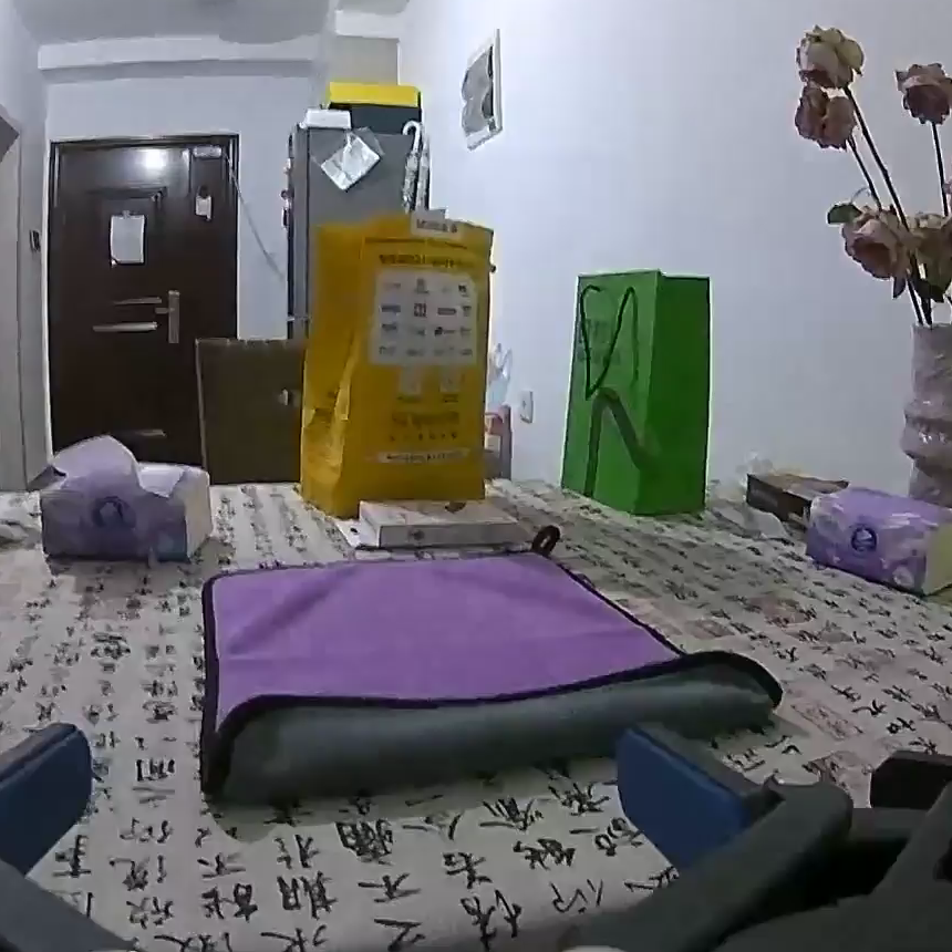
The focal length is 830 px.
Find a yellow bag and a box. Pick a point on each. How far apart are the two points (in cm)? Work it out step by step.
Yellow bag: pixel (401, 287), depth ≈ 77.6 cm
Box: pixel (880, 536), depth ≈ 60.9 cm
Offset in the image plane ≈ 47.2 cm
Depth offset = 77.6 - 60.9 = 16.7 cm
Straight-line distance = √(offset in the image plane² + depth offset²) = √(47.2² + 16.7²) = 50.1 cm
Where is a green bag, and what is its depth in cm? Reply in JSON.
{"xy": [640, 361], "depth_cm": 84.4}
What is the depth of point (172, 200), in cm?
462.8
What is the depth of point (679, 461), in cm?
86.1
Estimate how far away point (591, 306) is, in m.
0.925
